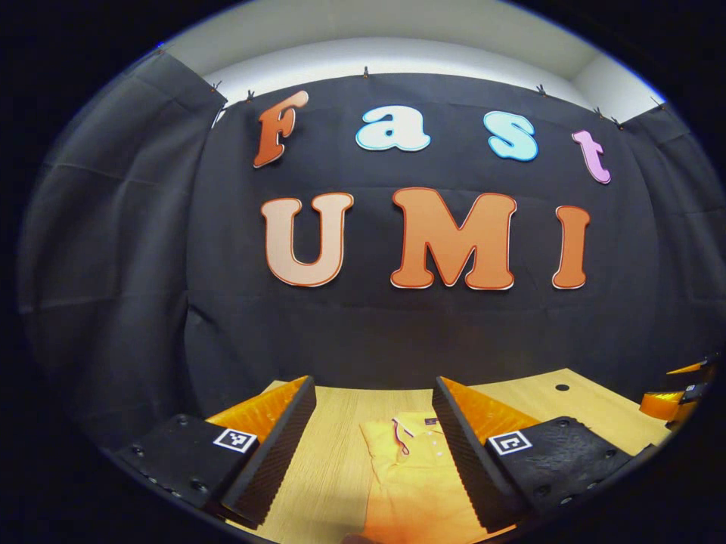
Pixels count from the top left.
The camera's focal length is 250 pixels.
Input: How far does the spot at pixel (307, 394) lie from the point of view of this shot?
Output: 121mm
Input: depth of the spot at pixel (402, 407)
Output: 609mm
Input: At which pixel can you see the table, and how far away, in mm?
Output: (334, 452), 398mm
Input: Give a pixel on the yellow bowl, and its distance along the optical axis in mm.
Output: The camera can't see the yellow bowl from here.
